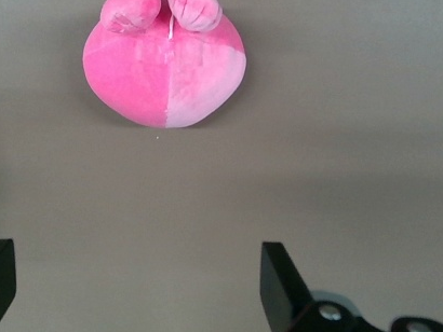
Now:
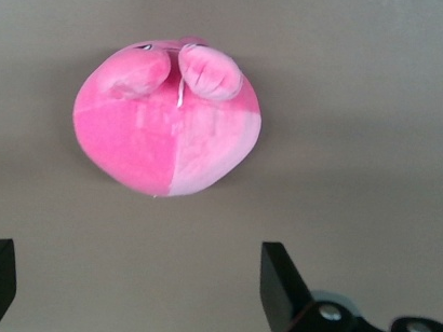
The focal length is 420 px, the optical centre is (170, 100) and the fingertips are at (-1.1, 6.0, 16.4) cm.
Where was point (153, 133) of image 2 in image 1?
[149, 63]
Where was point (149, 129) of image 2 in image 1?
[146, 61]
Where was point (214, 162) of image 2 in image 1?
[203, 90]
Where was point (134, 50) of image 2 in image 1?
out of view
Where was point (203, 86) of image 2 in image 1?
[188, 16]
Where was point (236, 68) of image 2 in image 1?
[214, 0]
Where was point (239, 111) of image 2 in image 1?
[223, 46]
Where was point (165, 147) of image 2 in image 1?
[160, 74]
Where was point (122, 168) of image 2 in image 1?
[125, 99]
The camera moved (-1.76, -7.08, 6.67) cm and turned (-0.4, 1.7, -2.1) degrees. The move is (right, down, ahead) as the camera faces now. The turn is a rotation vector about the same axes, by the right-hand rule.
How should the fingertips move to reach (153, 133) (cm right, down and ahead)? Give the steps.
Same point in image 1: (149, 63)
Lens distortion: small
Without the rotation = (149, 63) rotated by (0.4, -1.7, 2.1) degrees = (138, 59)
Parallax in y = 59 − 133 = -74 px
Pixels from centre = 59 − 100 = -41 px
Depth = (focal length × move down − pixels from centre × move ahead) ÷ parallax = (420 × (-7.08) − (-41) × 6.67) ÷ (-74) = (-2973.6 − (-273.47)) ÷ (-74) = -2700.13 ÷ (-74) = 36.5 cm
Right of the camera = (x − centre x) × depth ÷ focal length = (153 − 170) × 36.5 ÷ 420 = -1.5 cm
Down from the camera = (y − centre y) × depth ÷ focal length = (133 − 100) × 36.5 ÷ 420 = 2.9 cm
From the fingertips = (right, down, depth) − fingertips = (-1.5, 2.9, 36.5) − (-1.1, 6.0, 16.4) = (-0.4, -3.1, 20.1) cm
If I closed now, would that point be between the fingertips? no
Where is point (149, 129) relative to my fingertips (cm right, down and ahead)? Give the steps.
Same point in image 1: (146, 61)
Lens distortion: small
Without the rotation = (146, 61) rotated by (0.4, -1.7, 2.1) degrees = (135, 57)
Parallax in y = 57 − 129 = -72 px
Pixels from centre = 57 − 100 = -43 px
Depth = (focal length × move down − pixels from centre × move ahead) ÷ parallax = (420 × (-7.08) − (-43) × 6.67) ÷ (-72) = (-2973.6 − (-286.81)) ÷ (-72) = -2686.79 ÷ (-72) = 37.3 cm
Right of the camera = (x − centre x) × depth ÷ focal length = (149 − 170) × 37.3 ÷ 420 = -1.9 cm
Down from the camera = (y − centre y) × depth ÷ focal length = (129 − 100) × 37.3 ÷ 420 = 2.6 cm
From the fingertips = (right, down, depth) − fingertips = (-1.9, 2.6, 37.3) − (-1.1, 6.0, 16.4) = (-0.8, -3.4, 20.9) cm
If I closed now, would that point be between the fingertips? no
